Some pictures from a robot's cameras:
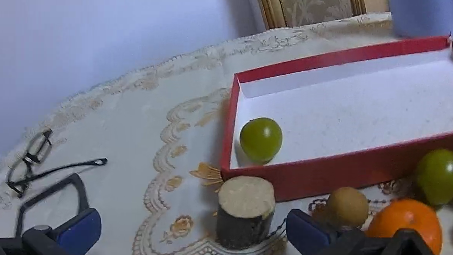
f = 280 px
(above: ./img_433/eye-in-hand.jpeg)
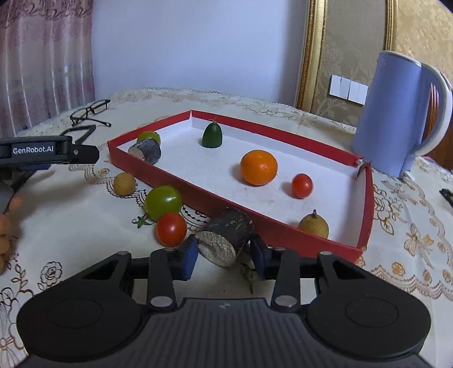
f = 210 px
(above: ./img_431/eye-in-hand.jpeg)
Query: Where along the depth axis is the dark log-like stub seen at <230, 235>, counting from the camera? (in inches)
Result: It's about 5.8 in away.
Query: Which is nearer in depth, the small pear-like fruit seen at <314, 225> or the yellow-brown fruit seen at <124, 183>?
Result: It's the small pear-like fruit.
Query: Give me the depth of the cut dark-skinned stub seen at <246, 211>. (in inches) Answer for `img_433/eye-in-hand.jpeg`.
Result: I'd say 6.0 in.
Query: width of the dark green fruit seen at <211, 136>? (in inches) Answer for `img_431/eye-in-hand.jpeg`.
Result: Somewhere near 1.2 in.
